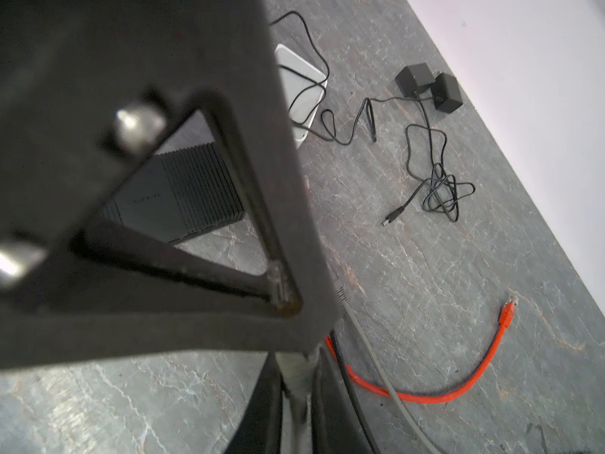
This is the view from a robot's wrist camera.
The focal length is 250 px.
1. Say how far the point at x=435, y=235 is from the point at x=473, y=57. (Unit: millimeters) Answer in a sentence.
A straight line from the point at x=435, y=235 to the point at x=473, y=57 would be 348 mm long.
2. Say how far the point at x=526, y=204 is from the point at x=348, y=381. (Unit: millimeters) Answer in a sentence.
A straight line from the point at x=526, y=204 to the point at x=348, y=381 would be 446 mm long.
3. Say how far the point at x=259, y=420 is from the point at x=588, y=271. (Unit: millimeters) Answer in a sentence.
A straight line from the point at x=259, y=420 to the point at x=588, y=271 would be 667 mm long.
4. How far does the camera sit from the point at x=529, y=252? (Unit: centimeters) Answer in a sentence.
The distance from the camera to the point at x=529, y=252 is 42.3 cm.
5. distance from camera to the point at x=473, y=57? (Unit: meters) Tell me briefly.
The point at x=473, y=57 is at a depth of 0.462 m.
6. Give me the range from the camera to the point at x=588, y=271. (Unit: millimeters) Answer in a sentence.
The distance between the lens and the point at x=588, y=271 is 477 mm.
